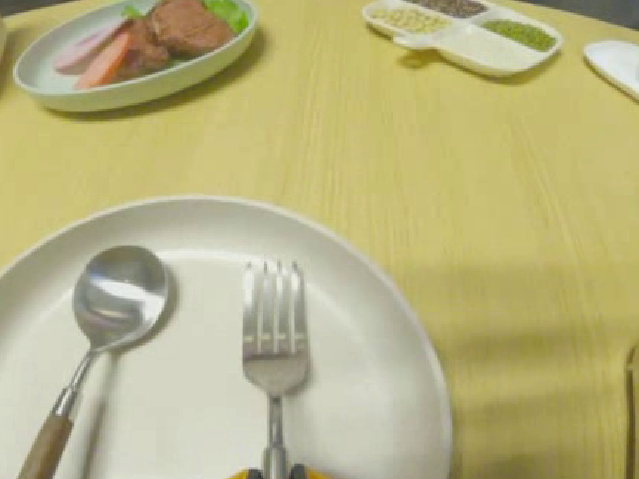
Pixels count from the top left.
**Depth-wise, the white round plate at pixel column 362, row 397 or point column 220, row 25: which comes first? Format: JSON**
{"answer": "white round plate at pixel column 362, row 397"}

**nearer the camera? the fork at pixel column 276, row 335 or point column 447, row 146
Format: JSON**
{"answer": "fork at pixel column 276, row 335"}

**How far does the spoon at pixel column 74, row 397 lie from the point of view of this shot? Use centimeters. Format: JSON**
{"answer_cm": 17.4}

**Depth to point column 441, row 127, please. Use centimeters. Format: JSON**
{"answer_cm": 31.3}

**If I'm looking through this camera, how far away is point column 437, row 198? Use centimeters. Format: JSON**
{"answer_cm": 27.2}

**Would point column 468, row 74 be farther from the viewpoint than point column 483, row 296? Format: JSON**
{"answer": true}

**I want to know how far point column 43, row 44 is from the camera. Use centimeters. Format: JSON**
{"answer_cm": 37.3}

